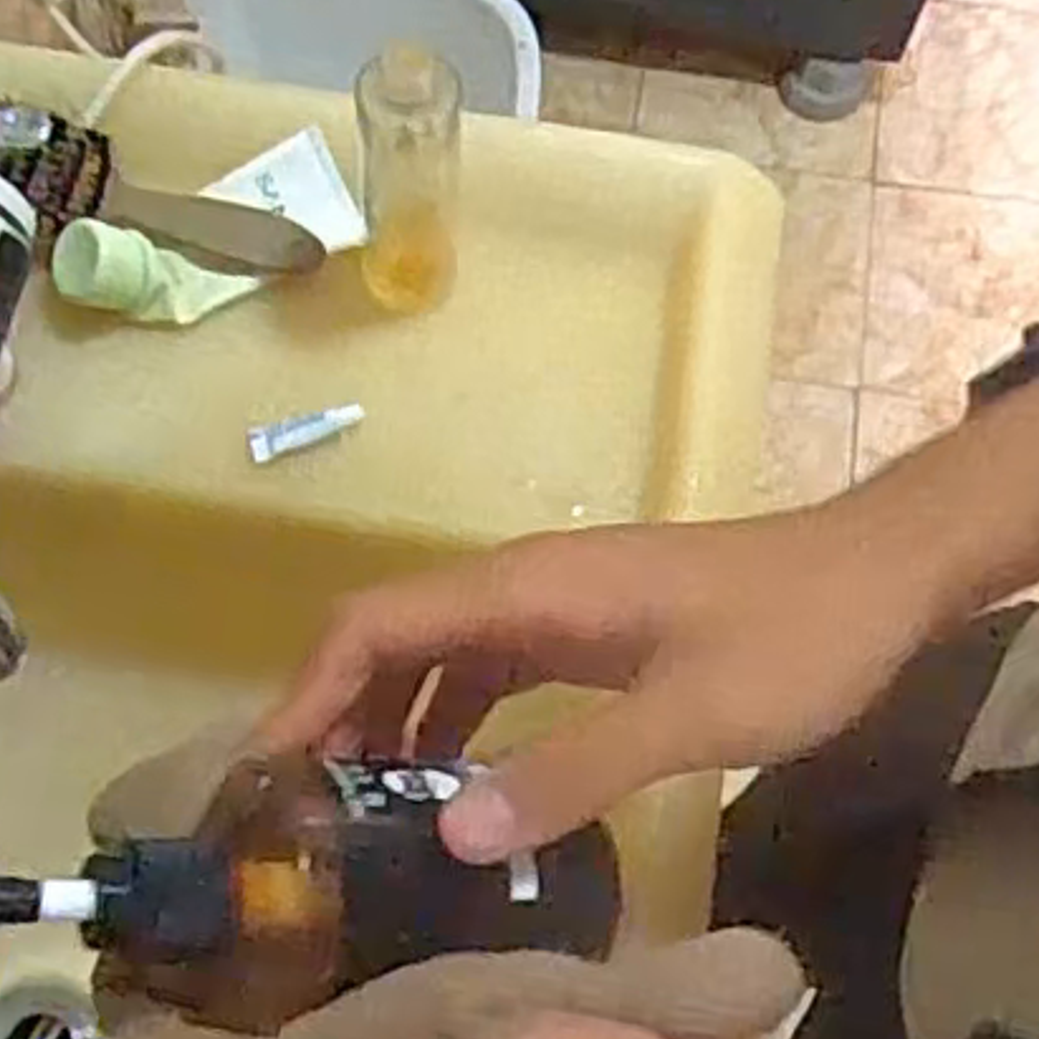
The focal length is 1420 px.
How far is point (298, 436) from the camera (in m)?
0.65
